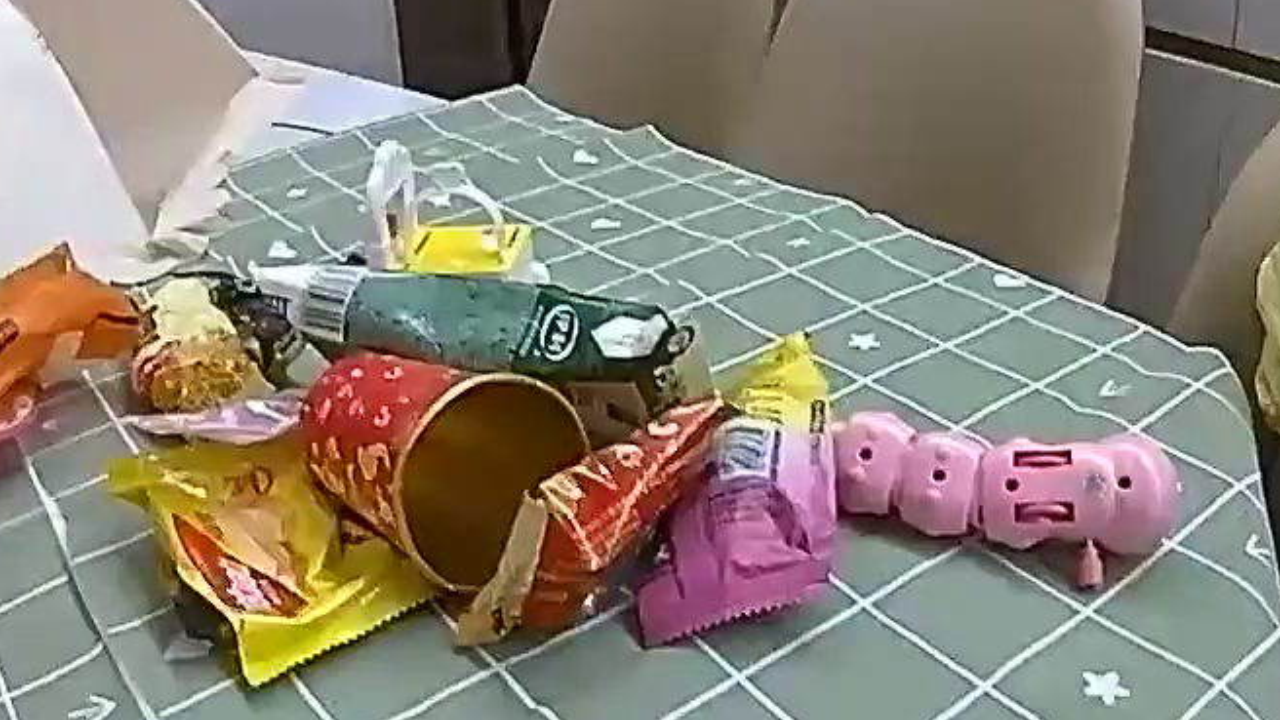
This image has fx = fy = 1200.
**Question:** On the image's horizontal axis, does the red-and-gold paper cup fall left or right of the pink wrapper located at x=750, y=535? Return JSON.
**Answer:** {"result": "left"}

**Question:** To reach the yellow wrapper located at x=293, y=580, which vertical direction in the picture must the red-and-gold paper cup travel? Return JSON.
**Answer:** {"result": "down"}

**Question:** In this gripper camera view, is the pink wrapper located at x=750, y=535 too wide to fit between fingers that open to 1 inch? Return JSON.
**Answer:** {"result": true}

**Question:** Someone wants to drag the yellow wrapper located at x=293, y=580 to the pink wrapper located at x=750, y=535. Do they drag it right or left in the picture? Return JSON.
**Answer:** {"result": "right"}

